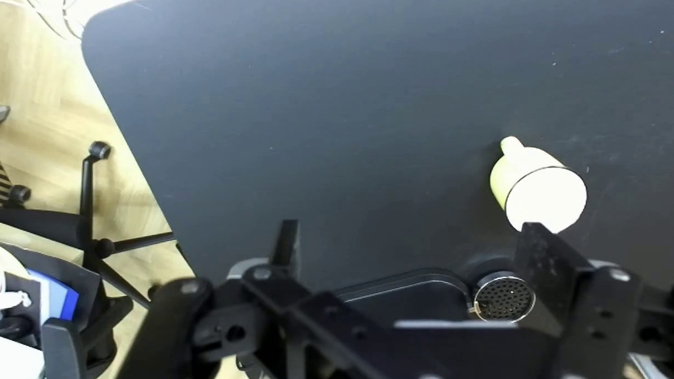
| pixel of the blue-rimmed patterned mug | not in view |
